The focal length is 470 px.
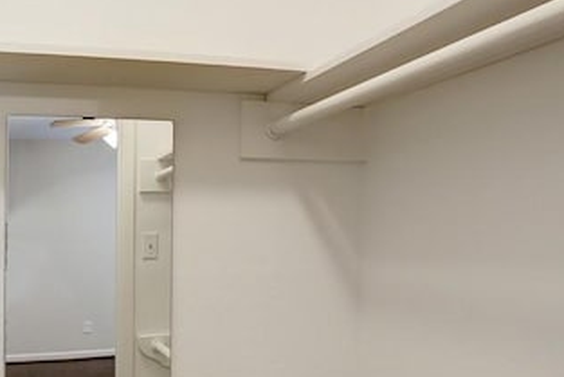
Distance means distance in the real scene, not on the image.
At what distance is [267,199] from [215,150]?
0.52 feet

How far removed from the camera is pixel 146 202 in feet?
3.09

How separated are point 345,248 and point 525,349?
409 millimetres

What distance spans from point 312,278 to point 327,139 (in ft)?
1.01

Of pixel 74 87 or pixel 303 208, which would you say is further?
pixel 303 208

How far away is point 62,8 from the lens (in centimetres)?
87

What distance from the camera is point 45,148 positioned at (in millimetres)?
853

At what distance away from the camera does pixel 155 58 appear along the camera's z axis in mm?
750

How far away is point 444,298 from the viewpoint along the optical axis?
3.03 ft

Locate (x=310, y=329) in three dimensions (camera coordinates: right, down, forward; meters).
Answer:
(0.06, 0.32, 1.06)

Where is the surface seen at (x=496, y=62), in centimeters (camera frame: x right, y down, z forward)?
(32, -19, 87)

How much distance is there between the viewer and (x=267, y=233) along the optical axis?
103 centimetres

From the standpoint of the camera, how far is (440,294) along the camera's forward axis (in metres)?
0.93

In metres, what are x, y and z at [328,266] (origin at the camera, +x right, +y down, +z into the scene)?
(0.09, 0.18, 1.09)

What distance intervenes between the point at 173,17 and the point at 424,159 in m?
0.58

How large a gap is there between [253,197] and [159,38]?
383 mm

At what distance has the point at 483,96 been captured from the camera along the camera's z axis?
894 millimetres

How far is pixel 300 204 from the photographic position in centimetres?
107

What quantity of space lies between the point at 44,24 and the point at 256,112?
0.46 meters

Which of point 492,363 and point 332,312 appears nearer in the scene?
point 492,363

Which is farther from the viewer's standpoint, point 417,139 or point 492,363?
point 417,139
